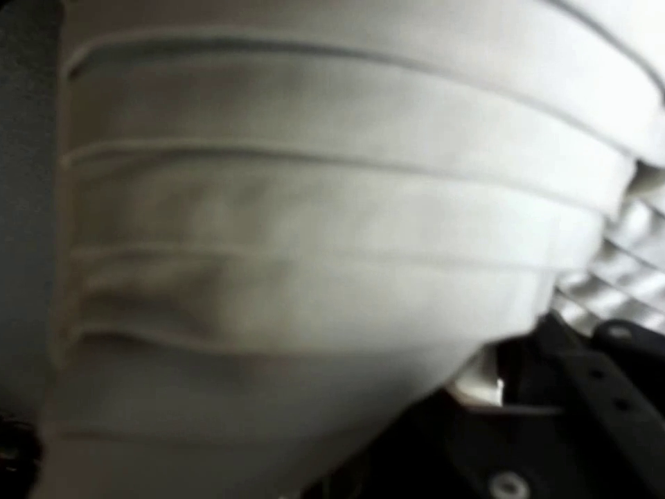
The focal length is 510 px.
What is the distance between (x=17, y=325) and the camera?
1601mm

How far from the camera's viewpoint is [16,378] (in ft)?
6.328

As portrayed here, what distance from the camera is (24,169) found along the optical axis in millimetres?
1078

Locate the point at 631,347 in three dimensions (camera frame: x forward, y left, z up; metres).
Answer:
(0.112, -0.068, -0.022)

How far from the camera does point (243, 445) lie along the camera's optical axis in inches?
3.39

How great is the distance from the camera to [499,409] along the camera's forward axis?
87 millimetres

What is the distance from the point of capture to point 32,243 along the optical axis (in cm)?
127.4

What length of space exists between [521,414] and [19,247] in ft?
4.702

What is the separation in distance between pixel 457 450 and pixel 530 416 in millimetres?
24

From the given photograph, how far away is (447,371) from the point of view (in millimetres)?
96

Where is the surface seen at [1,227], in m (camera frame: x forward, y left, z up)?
(1.236, 0.760, 0.050)

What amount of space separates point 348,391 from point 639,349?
0.068 metres

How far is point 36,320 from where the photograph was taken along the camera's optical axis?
156.9 cm

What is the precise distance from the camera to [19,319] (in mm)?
1576

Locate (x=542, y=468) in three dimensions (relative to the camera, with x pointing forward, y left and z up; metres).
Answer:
(0.077, -0.033, -0.034)
